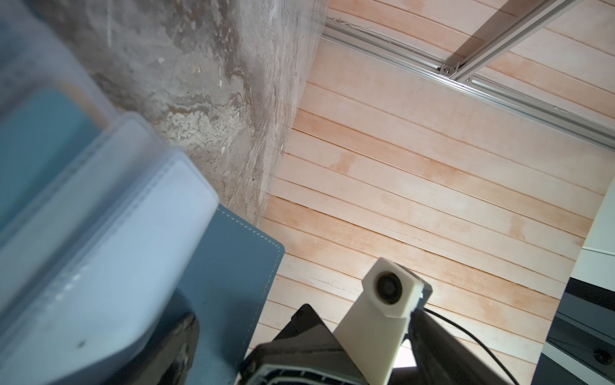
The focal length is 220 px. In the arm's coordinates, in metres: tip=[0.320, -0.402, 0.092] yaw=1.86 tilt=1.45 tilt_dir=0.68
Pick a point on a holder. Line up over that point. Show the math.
Holder: at (233, 277)
Spot straight below the gripper: (180, 285)
Error right in the picture ≈ 0.001 m
Error up in the picture ≈ -0.021 m (as if seen from straight overhead; perspective puts the point's pixel above the landing spot)
Picture right, in the arm's axes = (cos(yaw), sin(yaw)) = (cos(1.86), sin(1.86)) = (-0.285, 0.958)
Picture up, in the arm's axes = (-sin(yaw), cos(yaw)) = (-0.958, -0.285)
Move = error right × picture right + error up × picture up = 0.001 × (-0.285, 0.958) + (-0.021) × (-0.958, -0.285) = (0.020, 0.007) m
New position = tip + move = (0.320, -0.402) + (0.020, 0.007) = (0.340, -0.395) m
Length of the move = √(0.020² + 0.007²) = 0.021 m
Lined up before moving (within 0.02 m)? 0.021 ≥ 0.02, so no
